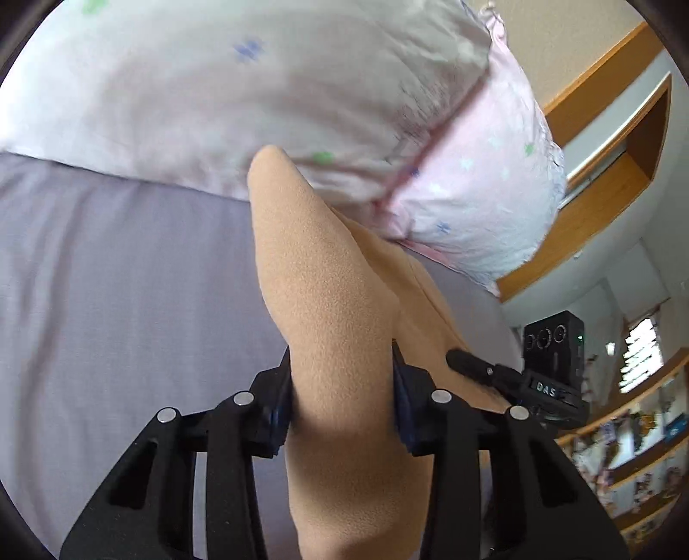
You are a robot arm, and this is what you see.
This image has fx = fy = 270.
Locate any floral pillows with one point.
<258, 86>

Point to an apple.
not in the image

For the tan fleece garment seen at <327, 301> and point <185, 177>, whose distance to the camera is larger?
point <185, 177>

